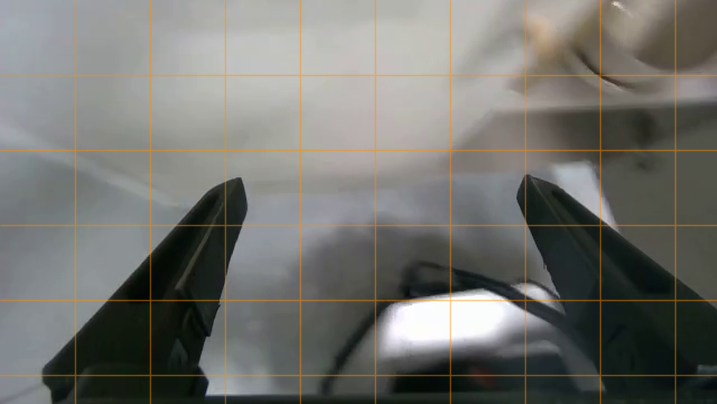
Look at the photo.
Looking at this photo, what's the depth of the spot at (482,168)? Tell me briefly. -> Approximately 68.5 centimetres.
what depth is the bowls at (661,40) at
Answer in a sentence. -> Its depth is about 38.7 centimetres.
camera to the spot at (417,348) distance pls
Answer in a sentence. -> The camera is 52.9 centimetres from the spot at (417,348).
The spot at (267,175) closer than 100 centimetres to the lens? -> yes
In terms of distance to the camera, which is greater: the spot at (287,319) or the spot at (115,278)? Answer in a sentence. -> The spot at (287,319) is deeper.
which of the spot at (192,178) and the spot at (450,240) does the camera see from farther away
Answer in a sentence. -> I think the spot at (450,240).
